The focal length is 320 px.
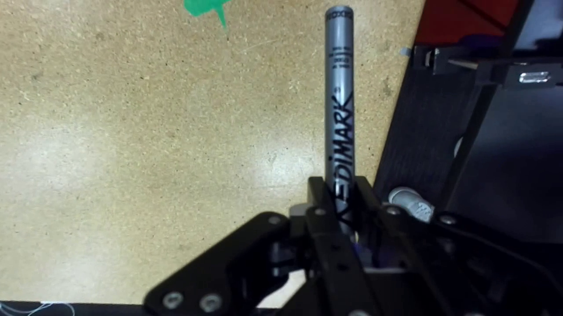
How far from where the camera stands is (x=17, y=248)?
389 mm

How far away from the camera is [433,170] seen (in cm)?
104.5

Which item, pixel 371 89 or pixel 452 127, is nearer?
pixel 371 89

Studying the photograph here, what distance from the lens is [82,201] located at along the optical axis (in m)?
0.36

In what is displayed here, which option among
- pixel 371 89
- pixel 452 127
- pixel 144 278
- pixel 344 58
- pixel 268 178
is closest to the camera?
pixel 344 58

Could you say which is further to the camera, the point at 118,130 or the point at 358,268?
the point at 118,130

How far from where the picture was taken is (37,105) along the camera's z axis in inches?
12.10

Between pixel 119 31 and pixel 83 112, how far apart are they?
0.291 ft

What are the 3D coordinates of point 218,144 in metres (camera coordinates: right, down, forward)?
(-0.066, -0.016, 0.334)

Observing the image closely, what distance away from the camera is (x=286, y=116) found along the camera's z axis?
1.058 ft

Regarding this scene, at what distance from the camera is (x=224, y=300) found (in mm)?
85

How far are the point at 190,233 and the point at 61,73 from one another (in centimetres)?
21.3

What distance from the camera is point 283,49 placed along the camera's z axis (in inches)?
11.50

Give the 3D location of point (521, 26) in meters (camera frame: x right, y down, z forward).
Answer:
(0.168, -0.094, 0.227)

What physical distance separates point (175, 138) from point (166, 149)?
1.7 cm

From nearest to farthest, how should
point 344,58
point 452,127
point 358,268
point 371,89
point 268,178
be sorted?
point 358,268 < point 344,58 < point 371,89 < point 268,178 < point 452,127

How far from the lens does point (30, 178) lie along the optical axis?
1.130ft

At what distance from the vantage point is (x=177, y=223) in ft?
1.25

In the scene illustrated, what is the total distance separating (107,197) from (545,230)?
0.47 metres

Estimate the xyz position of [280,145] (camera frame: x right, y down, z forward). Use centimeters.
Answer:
(-0.1, -1.5, 33.8)

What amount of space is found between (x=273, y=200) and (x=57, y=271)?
29.3 cm

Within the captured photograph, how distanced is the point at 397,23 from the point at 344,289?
0.27 m

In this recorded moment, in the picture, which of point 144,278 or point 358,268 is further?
point 144,278
